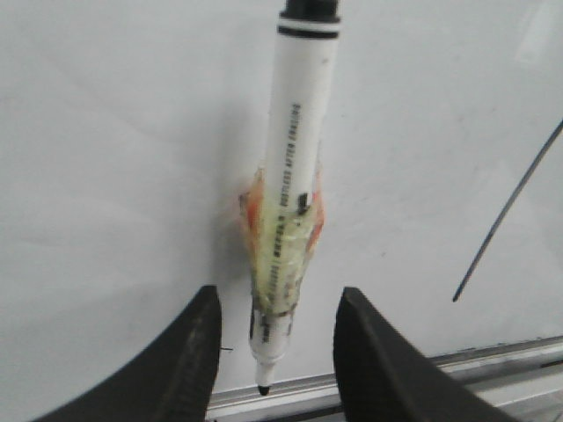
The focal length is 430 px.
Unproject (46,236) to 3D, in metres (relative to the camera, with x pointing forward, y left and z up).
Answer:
(0.122, 0.066, -0.012)

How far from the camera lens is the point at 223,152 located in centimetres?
12.8

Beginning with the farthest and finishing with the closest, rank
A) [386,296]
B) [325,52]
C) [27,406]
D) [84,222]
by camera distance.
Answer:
1. [386,296]
2. [27,406]
3. [84,222]
4. [325,52]

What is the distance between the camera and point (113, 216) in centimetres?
12.6

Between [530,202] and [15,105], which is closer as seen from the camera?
[15,105]

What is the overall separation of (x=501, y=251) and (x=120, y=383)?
193 millimetres

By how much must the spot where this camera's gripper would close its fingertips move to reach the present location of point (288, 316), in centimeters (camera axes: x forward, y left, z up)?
(2.3, -0.3, -0.7)

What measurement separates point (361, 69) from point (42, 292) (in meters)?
0.12

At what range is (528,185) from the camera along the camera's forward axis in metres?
0.19

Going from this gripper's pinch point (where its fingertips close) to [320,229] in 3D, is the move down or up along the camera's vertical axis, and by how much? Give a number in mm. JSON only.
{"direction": "up", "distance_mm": 21}

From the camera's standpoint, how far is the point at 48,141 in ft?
0.36

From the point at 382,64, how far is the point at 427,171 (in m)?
0.05

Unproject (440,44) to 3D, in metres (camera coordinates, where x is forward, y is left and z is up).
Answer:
(0.138, -0.050, 0.047)

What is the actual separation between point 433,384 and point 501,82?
12.3 centimetres

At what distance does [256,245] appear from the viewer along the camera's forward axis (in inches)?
5.08

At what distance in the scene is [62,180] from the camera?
0.380 ft

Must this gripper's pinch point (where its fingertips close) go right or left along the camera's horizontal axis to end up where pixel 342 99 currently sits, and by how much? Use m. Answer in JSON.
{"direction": "right", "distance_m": 0.019}

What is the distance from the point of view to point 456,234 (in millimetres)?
191

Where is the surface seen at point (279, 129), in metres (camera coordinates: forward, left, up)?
(0.112, 0.001, 0.016)

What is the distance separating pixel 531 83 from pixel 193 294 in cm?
14.5

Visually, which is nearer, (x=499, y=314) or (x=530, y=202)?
(x=530, y=202)

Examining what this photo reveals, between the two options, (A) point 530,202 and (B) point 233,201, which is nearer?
(B) point 233,201

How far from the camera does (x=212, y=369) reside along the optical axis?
9.6 cm

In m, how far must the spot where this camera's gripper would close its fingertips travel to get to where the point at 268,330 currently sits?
0.03

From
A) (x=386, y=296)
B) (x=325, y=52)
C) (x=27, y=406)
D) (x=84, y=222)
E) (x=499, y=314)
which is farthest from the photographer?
(x=499, y=314)

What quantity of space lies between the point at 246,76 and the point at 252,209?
3.8cm

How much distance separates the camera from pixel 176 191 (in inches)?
5.06
